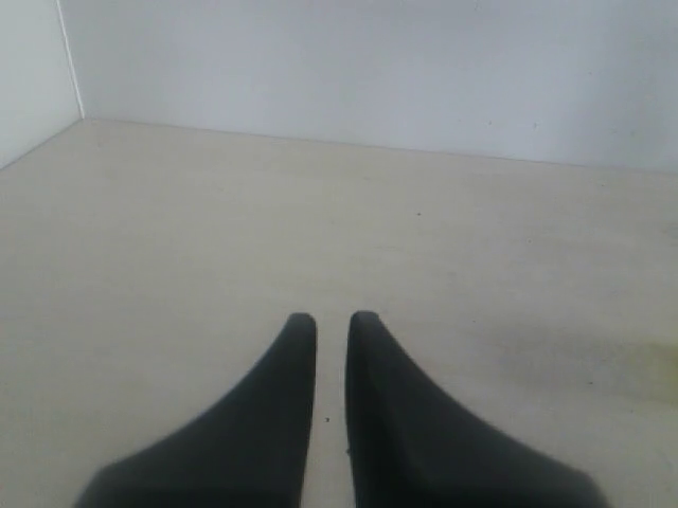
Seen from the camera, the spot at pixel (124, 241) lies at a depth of 0.471 metres.
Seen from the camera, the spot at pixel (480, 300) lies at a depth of 0.423 metres.
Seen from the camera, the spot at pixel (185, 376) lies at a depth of 0.345 metres.
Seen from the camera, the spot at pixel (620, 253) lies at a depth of 0.490 metres.
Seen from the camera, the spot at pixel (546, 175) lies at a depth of 0.624 metres.
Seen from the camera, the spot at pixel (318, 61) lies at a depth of 0.620 metres.
